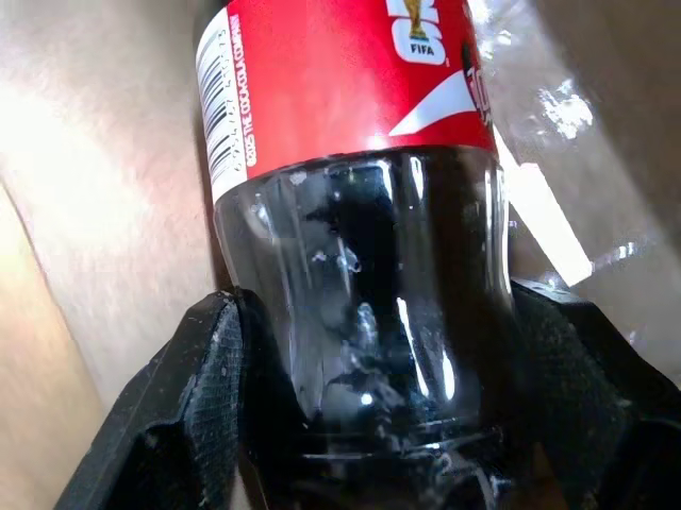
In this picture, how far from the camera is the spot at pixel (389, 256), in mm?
75 mm
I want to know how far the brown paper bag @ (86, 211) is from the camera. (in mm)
108 mm
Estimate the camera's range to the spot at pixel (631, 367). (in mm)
64 mm
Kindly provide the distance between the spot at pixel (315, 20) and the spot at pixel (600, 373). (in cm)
7.7 cm
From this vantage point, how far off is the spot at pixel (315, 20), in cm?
7.7 cm
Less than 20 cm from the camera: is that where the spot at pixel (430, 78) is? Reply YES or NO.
YES
